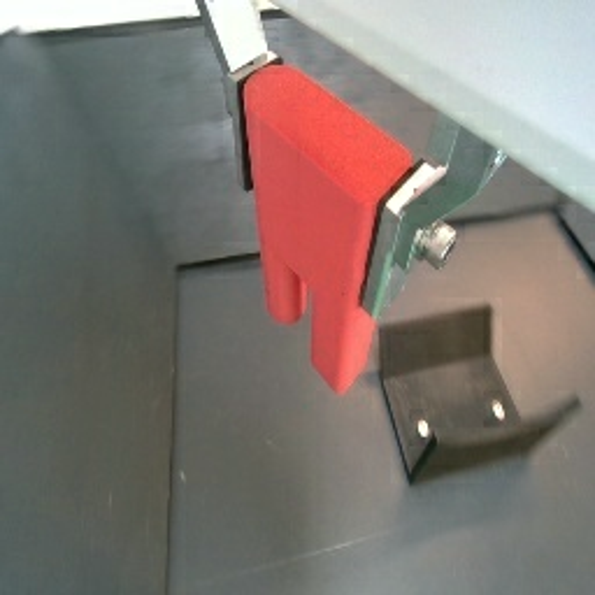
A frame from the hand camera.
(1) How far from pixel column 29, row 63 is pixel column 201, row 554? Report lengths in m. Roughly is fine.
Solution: The distance of pixel column 201, row 554 from pixel column 29, row 63 is about 0.39 m.
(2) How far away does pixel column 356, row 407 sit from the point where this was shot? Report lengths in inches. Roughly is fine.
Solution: In camera coordinates, pixel column 356, row 407 has a depth of 14 in.
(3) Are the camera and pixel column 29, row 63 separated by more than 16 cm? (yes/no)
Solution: yes
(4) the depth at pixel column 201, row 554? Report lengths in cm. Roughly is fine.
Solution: From the lens, pixel column 201, row 554 is about 29 cm away.
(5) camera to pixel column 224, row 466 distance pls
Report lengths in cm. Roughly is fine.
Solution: Relative to the camera, pixel column 224, row 466 sits at a depth of 32 cm.
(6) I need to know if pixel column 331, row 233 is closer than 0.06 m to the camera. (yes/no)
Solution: no
